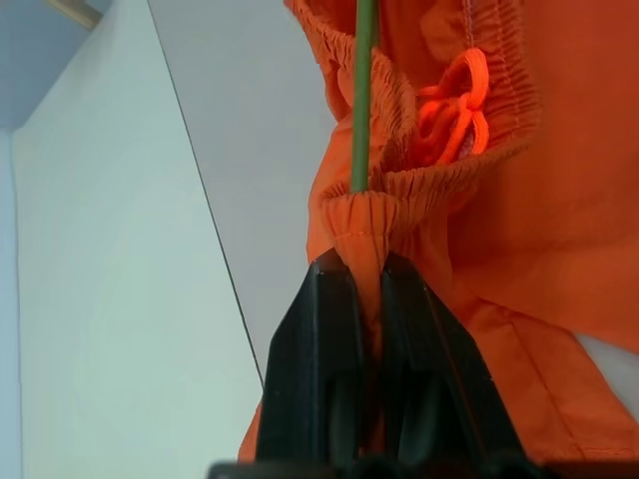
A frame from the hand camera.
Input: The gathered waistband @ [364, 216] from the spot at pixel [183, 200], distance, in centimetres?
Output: About 34.6 cm apart.
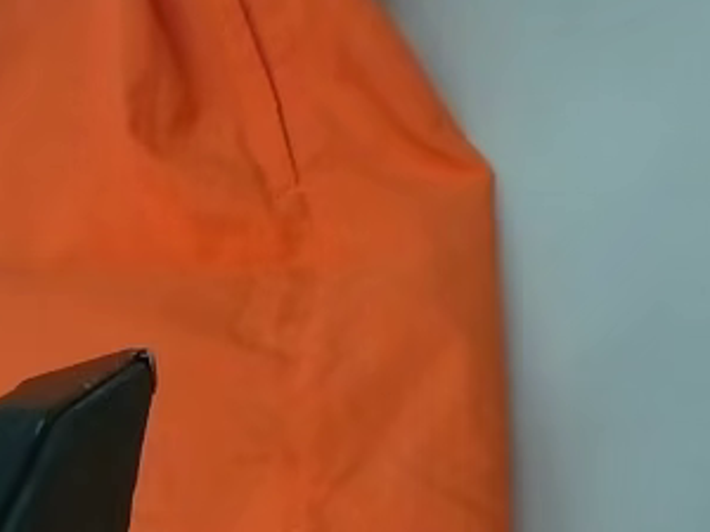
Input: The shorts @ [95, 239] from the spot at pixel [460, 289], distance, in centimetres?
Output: About 12.2 cm apart.
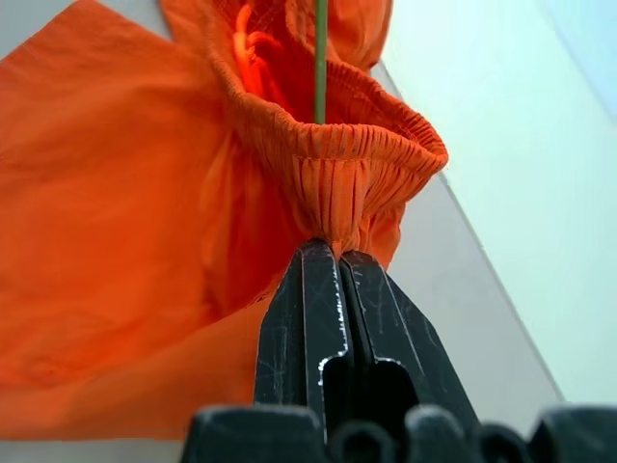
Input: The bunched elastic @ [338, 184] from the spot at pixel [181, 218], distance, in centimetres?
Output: About 14.1 cm apart.
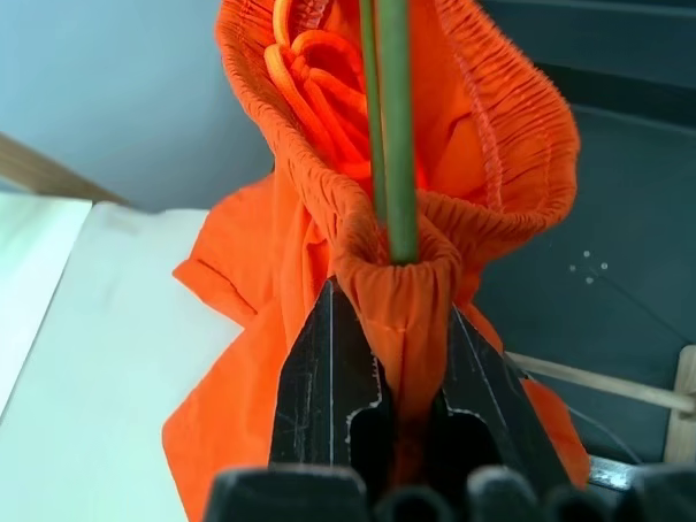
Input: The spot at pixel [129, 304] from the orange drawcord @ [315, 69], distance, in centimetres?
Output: About 37.7 cm apart.
